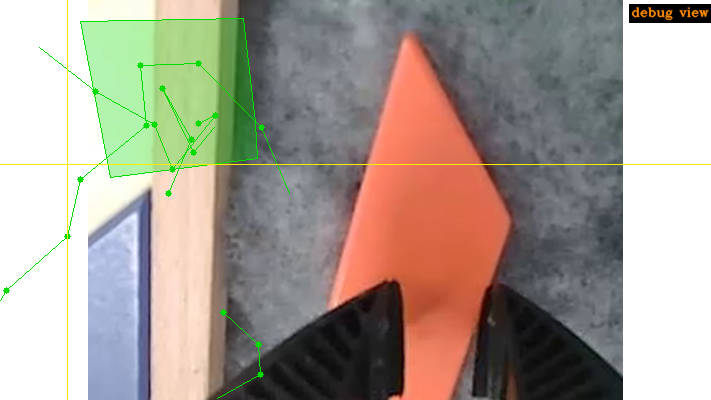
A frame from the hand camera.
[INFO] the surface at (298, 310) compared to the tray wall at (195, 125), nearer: The tray wall at (195, 125)
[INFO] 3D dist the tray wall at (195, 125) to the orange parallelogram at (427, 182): 0.039m
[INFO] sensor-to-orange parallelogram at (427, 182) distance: 0.124m
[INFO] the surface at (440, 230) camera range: 0.127m
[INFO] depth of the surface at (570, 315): 0.136m
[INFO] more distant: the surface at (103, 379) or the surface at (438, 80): The surface at (103, 379)
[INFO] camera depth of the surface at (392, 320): 0.119m
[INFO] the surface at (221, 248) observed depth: 0.136m
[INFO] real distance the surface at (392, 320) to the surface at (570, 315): 0.039m
